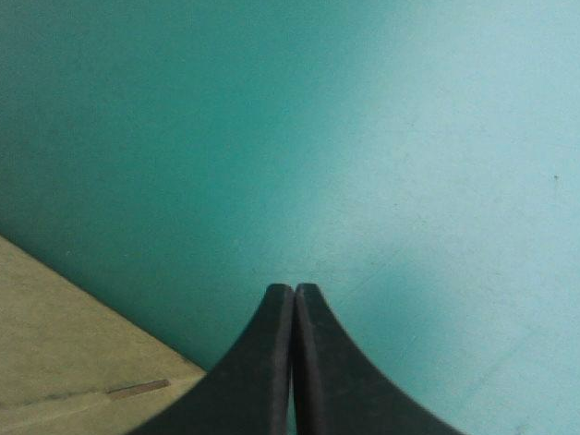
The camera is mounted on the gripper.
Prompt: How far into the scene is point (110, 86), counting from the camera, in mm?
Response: That's 336 mm.

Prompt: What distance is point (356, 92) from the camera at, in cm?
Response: Roughly 29.8 cm.

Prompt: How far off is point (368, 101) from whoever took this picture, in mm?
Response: 295 mm.

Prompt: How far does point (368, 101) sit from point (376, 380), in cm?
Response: It comes to 24.3 cm.

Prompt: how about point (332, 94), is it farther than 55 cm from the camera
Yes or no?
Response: no

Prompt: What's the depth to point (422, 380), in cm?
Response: Maybe 27.3 cm.

